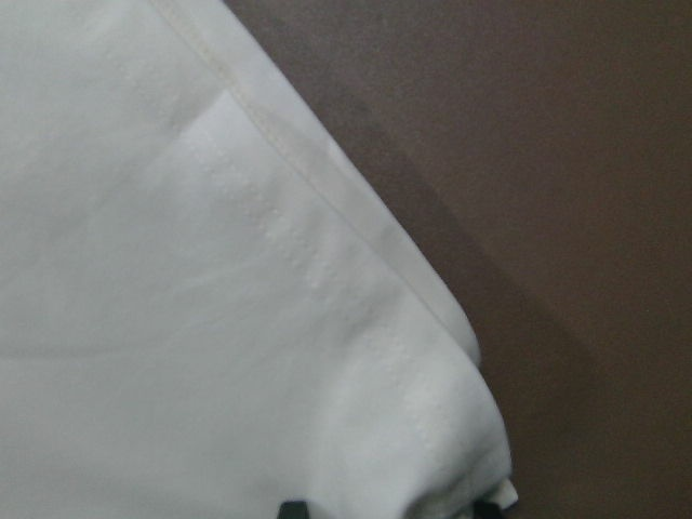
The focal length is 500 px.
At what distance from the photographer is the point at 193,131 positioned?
0.15 metres

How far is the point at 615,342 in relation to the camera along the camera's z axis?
14.3cm

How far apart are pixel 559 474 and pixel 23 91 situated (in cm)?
19.2

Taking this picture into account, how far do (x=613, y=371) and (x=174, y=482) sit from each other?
129 mm

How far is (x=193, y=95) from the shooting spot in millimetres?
146

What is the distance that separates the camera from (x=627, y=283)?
0.14m

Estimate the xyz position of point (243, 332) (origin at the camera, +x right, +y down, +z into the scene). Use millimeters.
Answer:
(-30, 21, 144)

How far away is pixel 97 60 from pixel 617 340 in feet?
0.56

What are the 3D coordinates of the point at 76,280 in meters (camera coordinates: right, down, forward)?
(-0.079, 0.007, 0.146)

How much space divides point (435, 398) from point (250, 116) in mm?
95

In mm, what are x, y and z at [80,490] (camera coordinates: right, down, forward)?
(-77, 67, 143)

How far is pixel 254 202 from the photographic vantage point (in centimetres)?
14.2

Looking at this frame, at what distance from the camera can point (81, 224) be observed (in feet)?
0.48

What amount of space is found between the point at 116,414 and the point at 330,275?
0.243 feet

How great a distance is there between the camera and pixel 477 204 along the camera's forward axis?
146 mm

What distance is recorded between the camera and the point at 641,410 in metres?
0.14

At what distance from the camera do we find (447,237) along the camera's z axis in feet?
0.48

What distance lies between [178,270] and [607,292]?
124 mm
